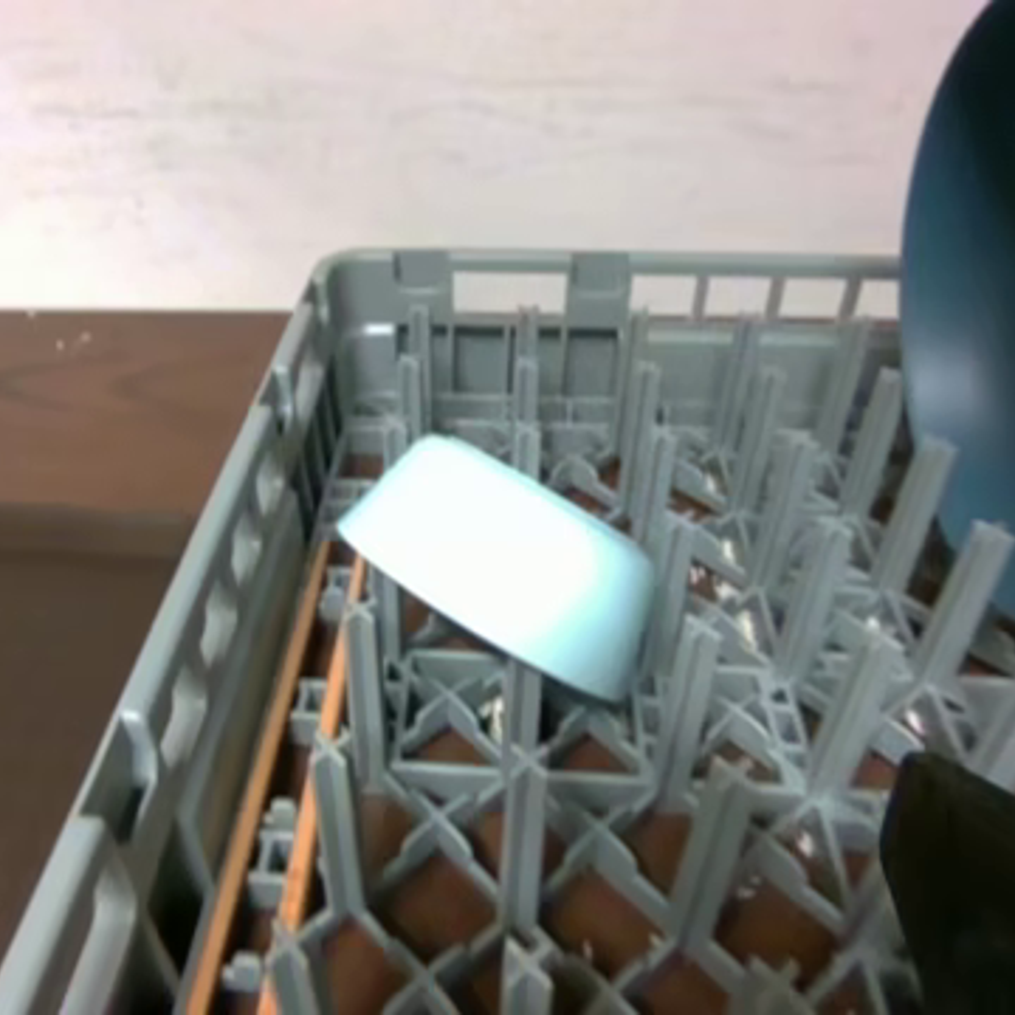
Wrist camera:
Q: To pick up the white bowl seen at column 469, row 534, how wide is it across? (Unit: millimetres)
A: about 49 mm
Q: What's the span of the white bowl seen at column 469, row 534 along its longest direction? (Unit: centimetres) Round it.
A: about 10 cm
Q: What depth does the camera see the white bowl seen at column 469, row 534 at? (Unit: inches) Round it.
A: about 11 in
